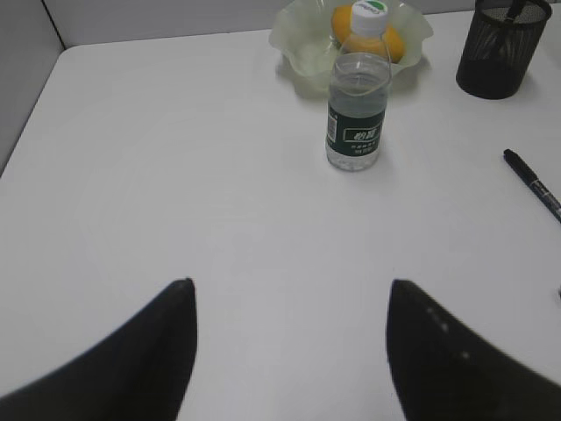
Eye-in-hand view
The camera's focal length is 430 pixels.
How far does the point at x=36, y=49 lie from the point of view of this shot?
592 mm, roughly.
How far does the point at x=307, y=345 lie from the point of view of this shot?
353 mm, roughly.
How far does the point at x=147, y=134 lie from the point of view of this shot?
533 mm, roughly.
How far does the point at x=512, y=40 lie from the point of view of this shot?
489 mm, roughly.
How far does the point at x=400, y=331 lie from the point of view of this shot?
107 mm, roughly.
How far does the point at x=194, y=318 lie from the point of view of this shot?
117 mm, roughly.
